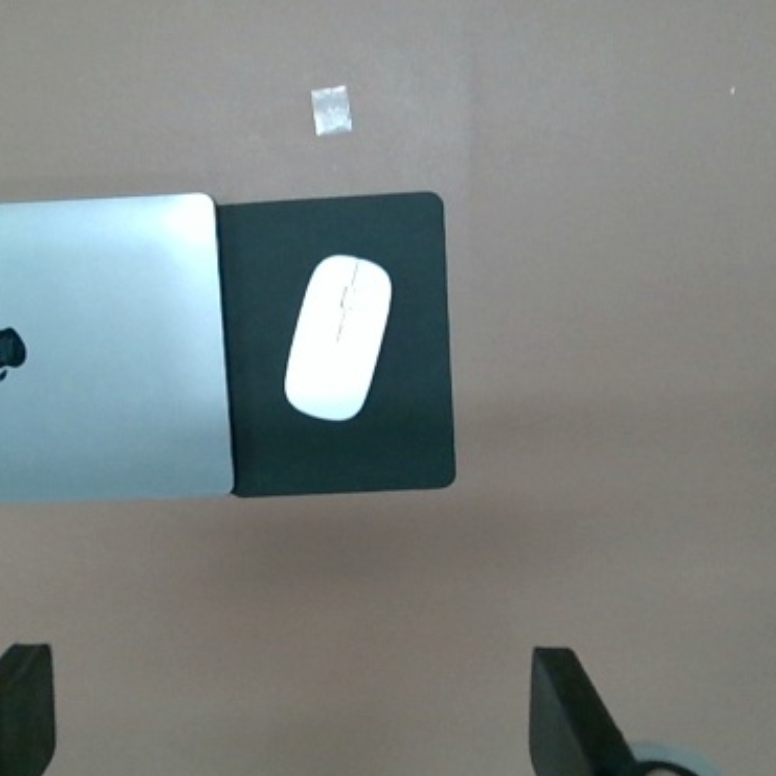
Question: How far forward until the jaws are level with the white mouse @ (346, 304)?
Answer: Measured along the approach axis, the fingertips are short of the white mouse @ (346, 304) by 39.9 cm.

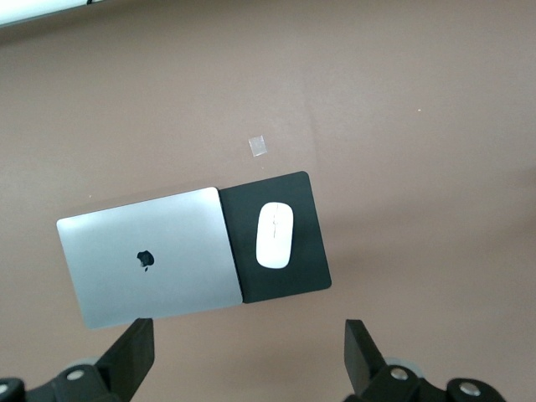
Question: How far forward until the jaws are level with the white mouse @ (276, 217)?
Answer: Measured along the approach axis, the fingertips are short of the white mouse @ (276, 217) by 38.5 cm.

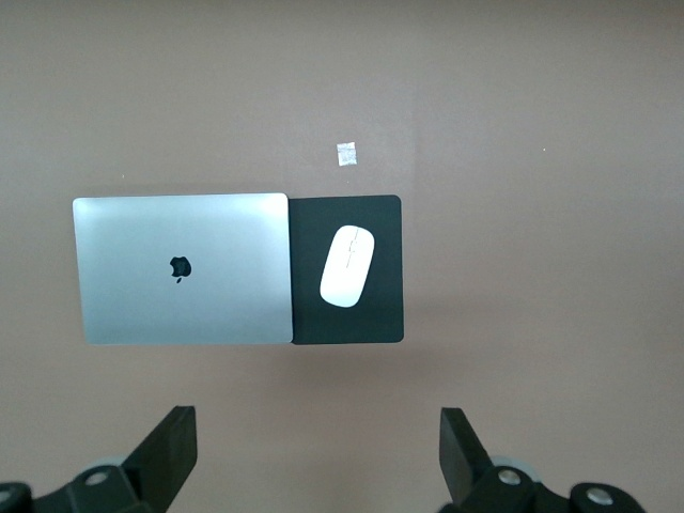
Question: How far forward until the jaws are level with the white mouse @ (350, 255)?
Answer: Measured along the approach axis, the fingertips are short of the white mouse @ (350, 255) by 41.4 cm.

